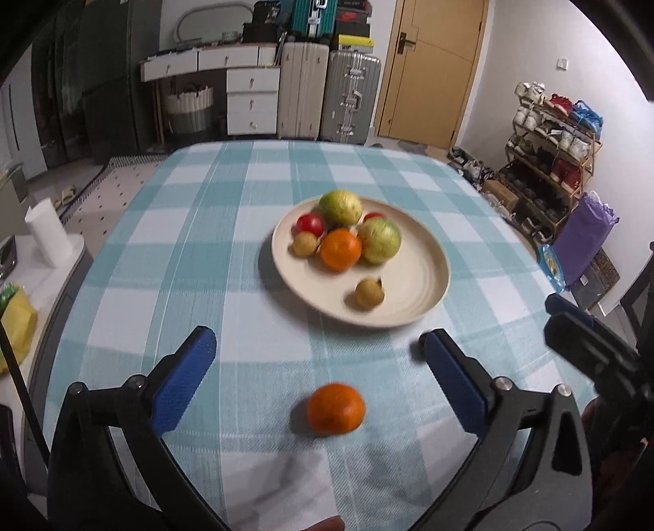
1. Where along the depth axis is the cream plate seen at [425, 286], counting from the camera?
around 28.9 cm
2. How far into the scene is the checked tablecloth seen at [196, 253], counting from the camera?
around 29.0 cm
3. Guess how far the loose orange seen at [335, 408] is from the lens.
around 15.4 cm
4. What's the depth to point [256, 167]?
around 46.6 cm
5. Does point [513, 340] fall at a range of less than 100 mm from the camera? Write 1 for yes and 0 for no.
0
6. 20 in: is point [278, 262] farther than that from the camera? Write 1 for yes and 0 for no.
0
